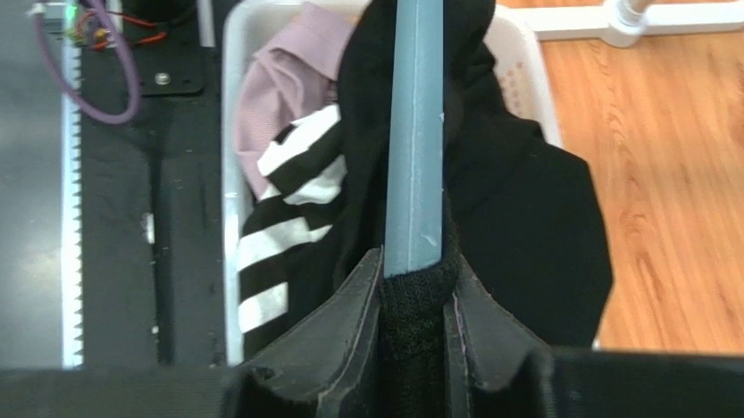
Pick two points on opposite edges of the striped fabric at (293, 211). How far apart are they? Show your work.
Real size ≈ 13.9 cm
Opposite edges: (269, 320), (316, 111)
Apparent size = √((316 - 269)² + (320 - 111)²) = 214 px
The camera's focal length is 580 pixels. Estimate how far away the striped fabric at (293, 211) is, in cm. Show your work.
Depth = focal length · real size / apparent size = 580 · 13.9 / 214 = 37.7 cm
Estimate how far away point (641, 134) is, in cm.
63.5
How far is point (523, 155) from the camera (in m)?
0.382
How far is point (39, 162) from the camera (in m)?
0.482
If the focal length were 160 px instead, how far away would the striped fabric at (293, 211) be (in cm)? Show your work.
Depth = focal length · real size / apparent size = 160 · 13.9 / 214 = 10.4 cm
